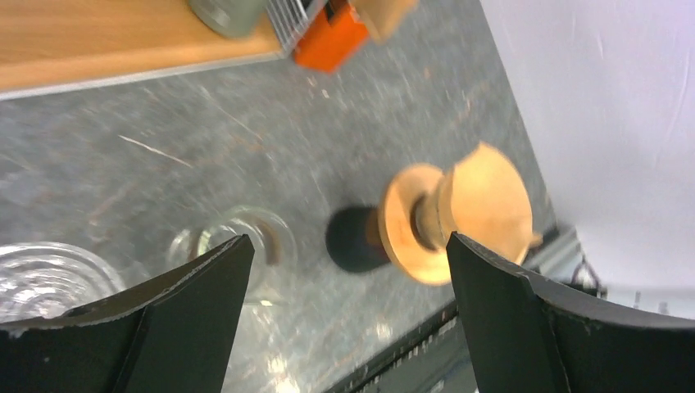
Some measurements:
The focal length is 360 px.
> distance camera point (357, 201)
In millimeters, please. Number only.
490
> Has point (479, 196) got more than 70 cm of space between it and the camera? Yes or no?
No.
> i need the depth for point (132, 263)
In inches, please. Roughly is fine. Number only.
13
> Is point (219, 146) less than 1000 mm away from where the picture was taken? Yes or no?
Yes.
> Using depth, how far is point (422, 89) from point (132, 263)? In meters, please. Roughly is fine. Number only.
0.50
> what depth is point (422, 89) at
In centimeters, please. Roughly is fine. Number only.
61
